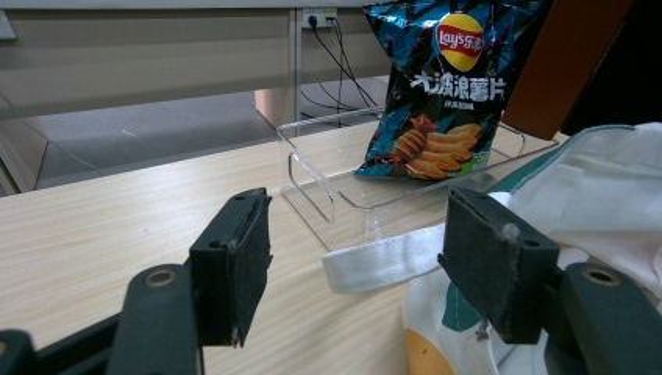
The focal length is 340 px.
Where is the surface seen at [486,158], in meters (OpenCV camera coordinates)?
(0.174, -0.033, 0.378)

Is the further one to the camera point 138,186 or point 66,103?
point 66,103

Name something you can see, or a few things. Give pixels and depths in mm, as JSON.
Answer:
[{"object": "tray", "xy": [308, 191], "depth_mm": 390}, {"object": "chips", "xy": [442, 89], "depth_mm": 327}]

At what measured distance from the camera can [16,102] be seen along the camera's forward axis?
3.850 feet

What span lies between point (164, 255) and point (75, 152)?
177.1cm

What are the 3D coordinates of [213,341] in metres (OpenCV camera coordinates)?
(-0.025, 0.032, 0.071)

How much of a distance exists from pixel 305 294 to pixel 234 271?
0.22 metres

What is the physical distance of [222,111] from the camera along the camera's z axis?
85.51 inches

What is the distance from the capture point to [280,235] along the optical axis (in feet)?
1.07

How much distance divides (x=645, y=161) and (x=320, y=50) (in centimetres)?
154.6

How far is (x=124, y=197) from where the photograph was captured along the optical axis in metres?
0.36

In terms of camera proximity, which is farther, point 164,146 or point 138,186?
point 164,146

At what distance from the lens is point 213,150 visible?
69.47 inches

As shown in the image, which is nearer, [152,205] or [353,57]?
[152,205]

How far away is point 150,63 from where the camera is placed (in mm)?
1315

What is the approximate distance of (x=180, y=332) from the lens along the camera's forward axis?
0.05 meters

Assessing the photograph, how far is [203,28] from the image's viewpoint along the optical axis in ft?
4.42

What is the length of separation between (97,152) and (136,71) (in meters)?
0.61
